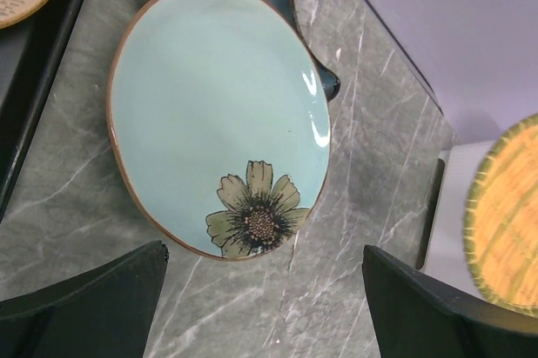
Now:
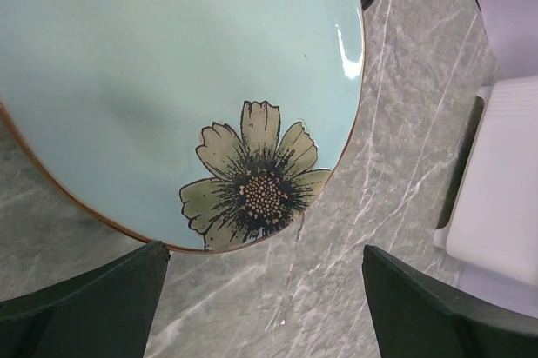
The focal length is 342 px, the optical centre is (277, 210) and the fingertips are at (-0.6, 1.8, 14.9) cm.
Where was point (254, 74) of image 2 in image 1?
[255, 143]
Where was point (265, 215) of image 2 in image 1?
[263, 238]
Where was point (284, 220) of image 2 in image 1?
[276, 242]
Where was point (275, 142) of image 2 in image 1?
[269, 188]
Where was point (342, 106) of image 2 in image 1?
[316, 166]
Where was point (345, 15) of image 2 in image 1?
[315, 104]
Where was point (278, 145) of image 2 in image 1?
[271, 190]
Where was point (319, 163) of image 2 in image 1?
[301, 204]
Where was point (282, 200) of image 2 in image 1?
[275, 228]
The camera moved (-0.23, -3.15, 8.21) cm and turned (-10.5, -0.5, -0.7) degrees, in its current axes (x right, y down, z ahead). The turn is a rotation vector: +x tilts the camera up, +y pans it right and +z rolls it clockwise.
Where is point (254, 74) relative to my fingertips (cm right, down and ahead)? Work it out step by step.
Match in image 1: (255, 143)
Lens distortion: small
With the camera's turn undone = (255, 143) rotated by (10.5, 0.5, 0.7) degrees = (258, 74)
Shift in x = 258 − 254 = 4 px, too small to triangulate
Estimated depth ≈ 18.5 cm
Right of the camera = (x − centre x) × depth / focal length = (254 − 277) × 18.5 / 342 = -1.2 cm
Down from the camera = (y − centre y) × depth / focal length = (74 − 210) × 18.5 / 342 = -7.4 cm
From the fingertips = (right, down, depth) − fingertips = (-1.2, -7.4, 18.5) − (-0.6, 1.8, 14.9) = (-0.6, -9.2, 3.6) cm
Would closing now pinch that exact spot? no
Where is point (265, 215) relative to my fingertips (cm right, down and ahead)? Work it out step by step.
Match in image 1: (263, 238)
Lens distortion: small
With the camera's turn undone = (263, 238) rotated by (10.5, 0.5, 0.7) degrees = (266, 175)
Shift in y = 175 − 215 = -40 px
Pixels from centre = 175 − 210 = -35 px
Depth = (focal length × move down − pixels from centre × move ahead) / shift = (342 × (-3.15) − (-35) × 8.21) / (-40) = (-1077.3 − (-287.35)) / (-40) = -789.95 / (-40) = 19.7 cm
Right of the camera = (x − centre x) × depth / focal length = (265 − 277) × 19.7 / 342 = -0.7 cm
Down from the camera = (y − centre y) × depth / focal length = (215 − 210) × 19.7 / 342 = 0.3 cm
From the fingertips = (right, down, depth) − fingertips = (-0.7, 0.3, 19.7) − (-0.6, 1.8, 14.9) = (-0.1, -1.5, 4.8) cm
Would closing now pinch that exact spot? no
